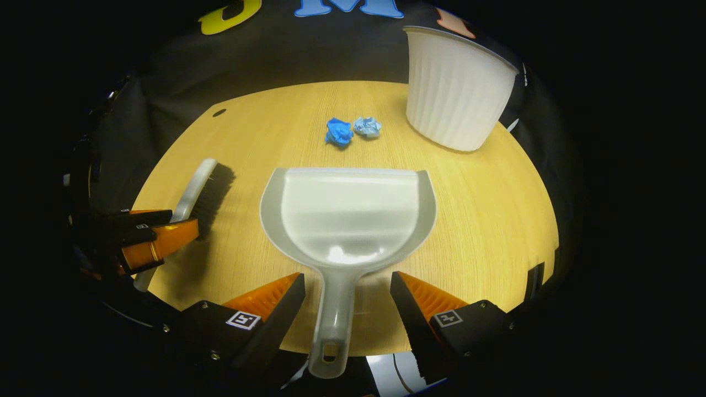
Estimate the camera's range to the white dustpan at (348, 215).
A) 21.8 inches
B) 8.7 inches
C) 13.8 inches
B
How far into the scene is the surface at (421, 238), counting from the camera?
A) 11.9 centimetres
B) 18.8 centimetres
B
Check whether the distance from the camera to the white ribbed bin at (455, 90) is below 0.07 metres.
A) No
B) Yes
A
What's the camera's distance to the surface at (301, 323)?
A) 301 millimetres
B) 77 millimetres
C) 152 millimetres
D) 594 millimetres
C
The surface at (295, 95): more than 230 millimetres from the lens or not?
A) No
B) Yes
B
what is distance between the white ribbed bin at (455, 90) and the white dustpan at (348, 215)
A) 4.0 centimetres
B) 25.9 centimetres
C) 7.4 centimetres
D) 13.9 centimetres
B
